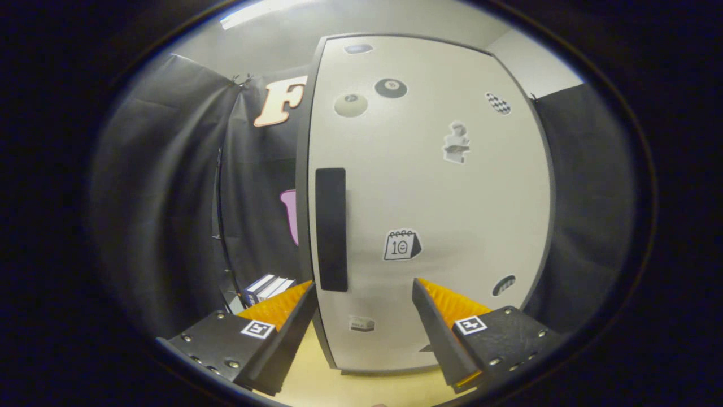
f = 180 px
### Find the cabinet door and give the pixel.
<429, 198>

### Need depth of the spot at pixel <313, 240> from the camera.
That's 21.1 cm.

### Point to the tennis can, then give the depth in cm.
This photo doesn't show any tennis can.

